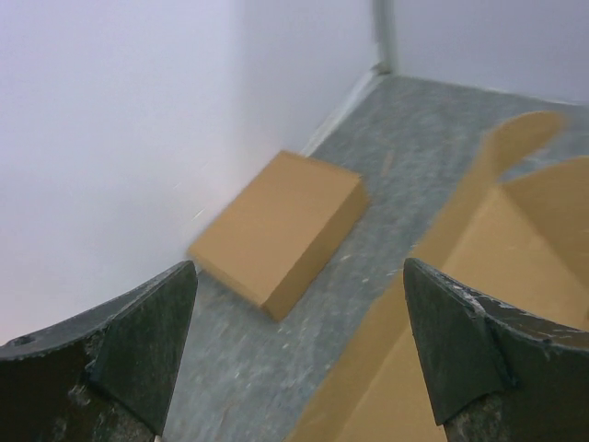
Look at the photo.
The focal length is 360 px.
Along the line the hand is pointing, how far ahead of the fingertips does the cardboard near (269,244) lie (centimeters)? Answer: The forward offset of the cardboard near (269,244) from the gripper's fingertips along the approach axis is 24.5 cm.
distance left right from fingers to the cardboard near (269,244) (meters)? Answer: Centering the tool tip on the cardboard near (269,244) calls for a sideways translation of 0.043 m to the left.
